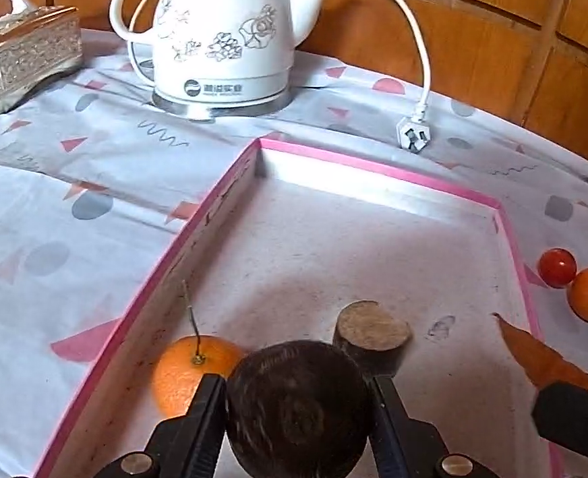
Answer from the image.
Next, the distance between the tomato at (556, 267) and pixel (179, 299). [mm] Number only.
259

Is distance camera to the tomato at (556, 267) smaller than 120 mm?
no

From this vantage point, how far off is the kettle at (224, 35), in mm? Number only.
347

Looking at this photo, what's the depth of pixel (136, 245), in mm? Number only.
242

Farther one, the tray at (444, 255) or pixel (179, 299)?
tray at (444, 255)

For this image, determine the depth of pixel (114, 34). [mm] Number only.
567

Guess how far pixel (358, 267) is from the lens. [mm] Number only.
247

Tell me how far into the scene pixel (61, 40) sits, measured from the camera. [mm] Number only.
448

